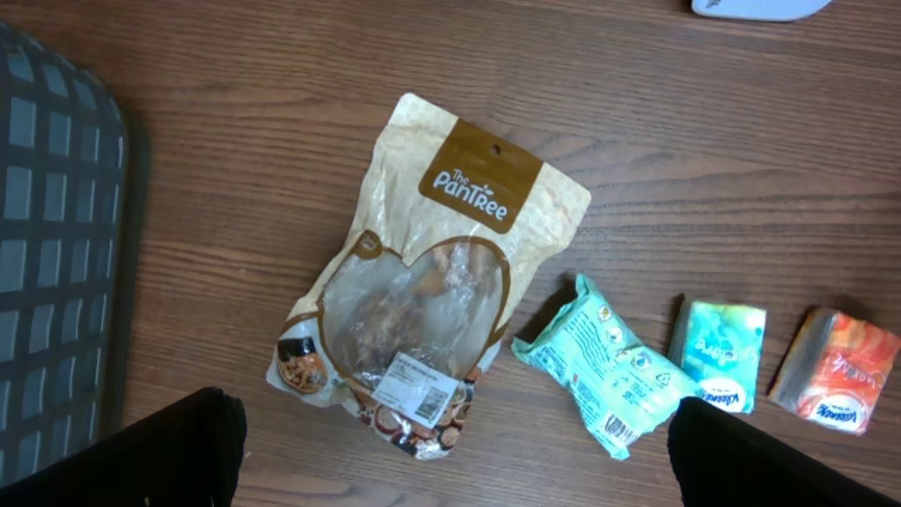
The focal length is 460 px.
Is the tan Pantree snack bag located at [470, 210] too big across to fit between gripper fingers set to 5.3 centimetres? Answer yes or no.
yes
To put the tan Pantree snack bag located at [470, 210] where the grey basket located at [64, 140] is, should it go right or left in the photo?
left
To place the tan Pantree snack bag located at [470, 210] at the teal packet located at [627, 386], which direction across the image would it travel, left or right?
right
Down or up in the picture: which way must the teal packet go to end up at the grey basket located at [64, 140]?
up
